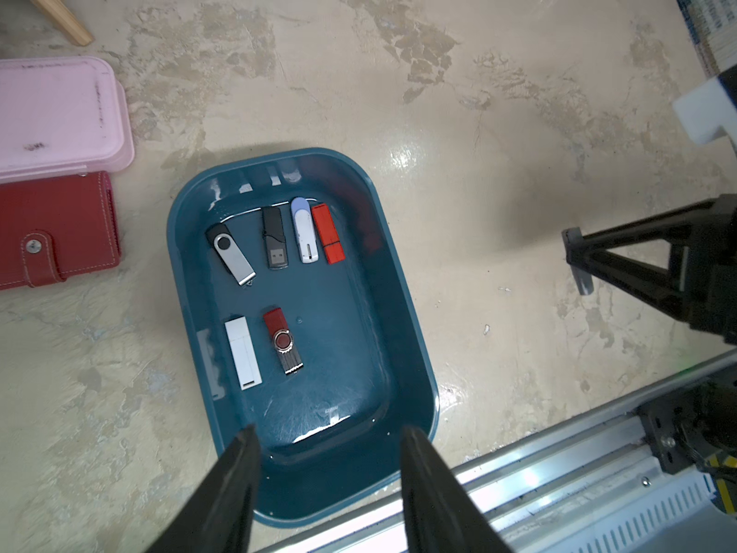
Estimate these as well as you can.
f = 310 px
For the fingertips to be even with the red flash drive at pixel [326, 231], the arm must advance 0.220 m.
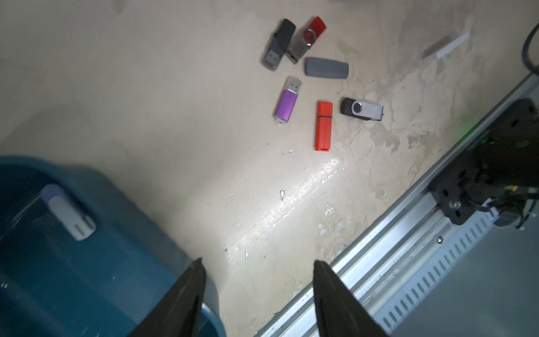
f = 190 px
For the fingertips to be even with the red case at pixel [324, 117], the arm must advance 0.164 m.
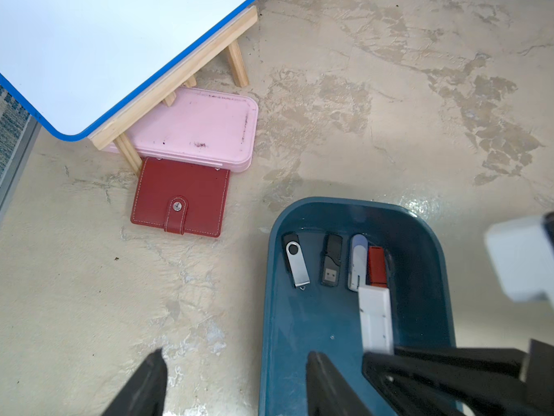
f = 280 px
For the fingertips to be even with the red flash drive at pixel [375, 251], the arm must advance 0.195 m.
